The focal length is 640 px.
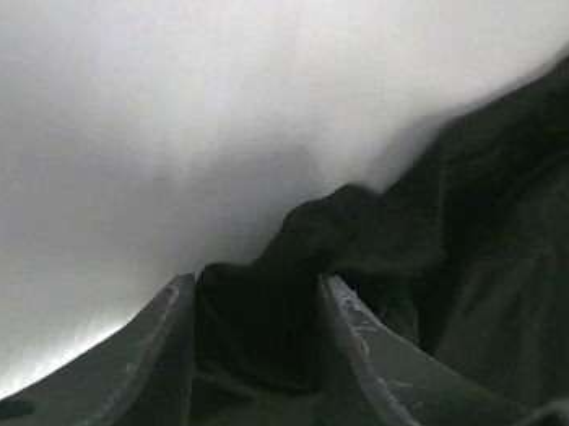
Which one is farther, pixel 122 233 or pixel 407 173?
pixel 407 173

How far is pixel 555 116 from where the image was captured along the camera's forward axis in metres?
0.224

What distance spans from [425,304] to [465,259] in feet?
0.063

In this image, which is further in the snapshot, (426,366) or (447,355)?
(447,355)

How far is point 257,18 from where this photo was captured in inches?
5.92

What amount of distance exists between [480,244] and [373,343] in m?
0.111

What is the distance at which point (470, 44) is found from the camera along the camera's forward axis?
0.661 ft

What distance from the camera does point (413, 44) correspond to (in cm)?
18.5

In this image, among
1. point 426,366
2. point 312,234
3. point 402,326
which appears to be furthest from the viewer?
point 402,326

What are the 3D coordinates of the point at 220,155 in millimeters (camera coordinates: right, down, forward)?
(-16, -14, 153)

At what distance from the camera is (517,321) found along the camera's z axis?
219 mm

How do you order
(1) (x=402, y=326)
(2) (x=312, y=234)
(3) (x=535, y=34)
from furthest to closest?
(3) (x=535, y=34)
(1) (x=402, y=326)
(2) (x=312, y=234)

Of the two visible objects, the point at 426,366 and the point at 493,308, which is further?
the point at 493,308

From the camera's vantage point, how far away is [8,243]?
0.413ft

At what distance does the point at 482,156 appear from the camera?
207 mm

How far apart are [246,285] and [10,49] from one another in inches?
2.94

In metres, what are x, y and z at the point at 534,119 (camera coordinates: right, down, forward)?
(0.085, -0.032, 0.219)

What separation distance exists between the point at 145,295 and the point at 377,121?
0.083 m

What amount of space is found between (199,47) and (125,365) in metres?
0.079

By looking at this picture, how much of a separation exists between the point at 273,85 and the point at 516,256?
100 mm

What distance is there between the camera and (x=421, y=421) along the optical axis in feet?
0.216

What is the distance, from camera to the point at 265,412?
165 mm

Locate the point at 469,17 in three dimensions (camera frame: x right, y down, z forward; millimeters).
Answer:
(57, -61, 198)
